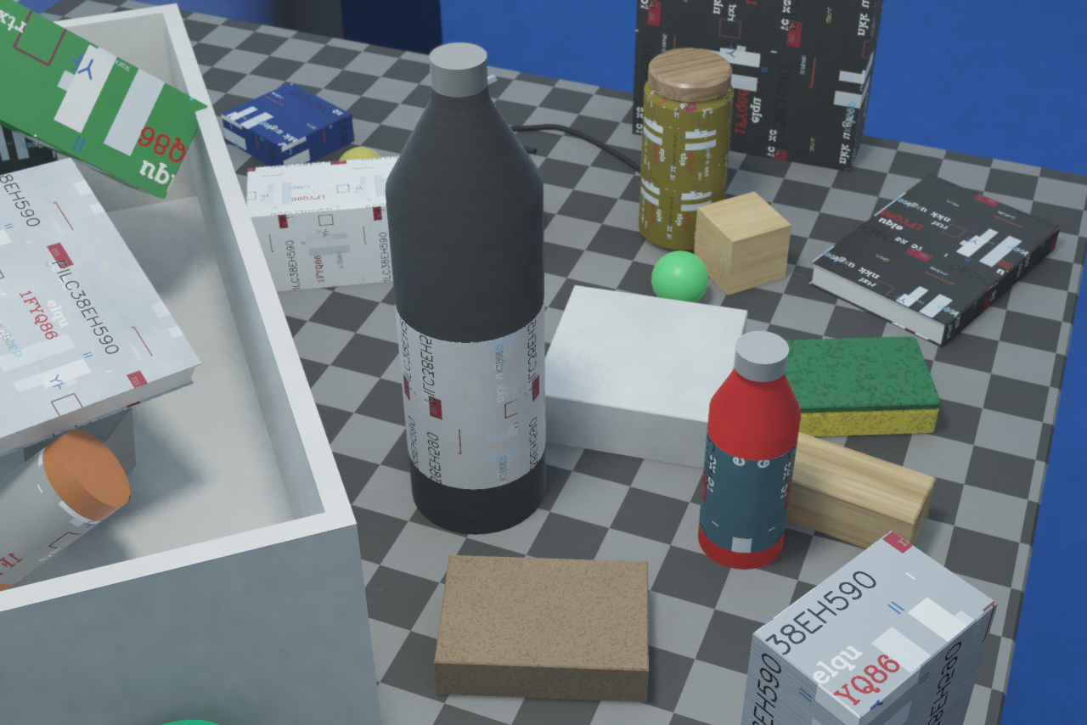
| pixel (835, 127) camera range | 122.5 cm |
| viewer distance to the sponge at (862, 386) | 97.9 cm |
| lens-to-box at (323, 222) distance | 108.2 cm |
